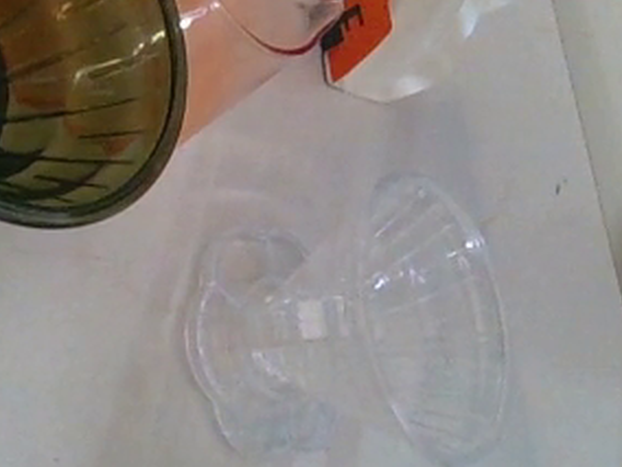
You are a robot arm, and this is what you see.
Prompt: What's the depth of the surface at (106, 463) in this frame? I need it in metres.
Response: 0.284 m.

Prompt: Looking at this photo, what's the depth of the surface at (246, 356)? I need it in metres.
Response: Roughly 0.354 m from the viewpoint.

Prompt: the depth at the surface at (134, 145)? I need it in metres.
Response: That's 0.217 m.

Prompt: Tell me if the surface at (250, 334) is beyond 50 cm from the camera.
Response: No

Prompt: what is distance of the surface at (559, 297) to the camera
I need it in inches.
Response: Roughly 25.4 in.

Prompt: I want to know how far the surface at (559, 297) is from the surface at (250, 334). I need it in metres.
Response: Estimated: 0.348 m.

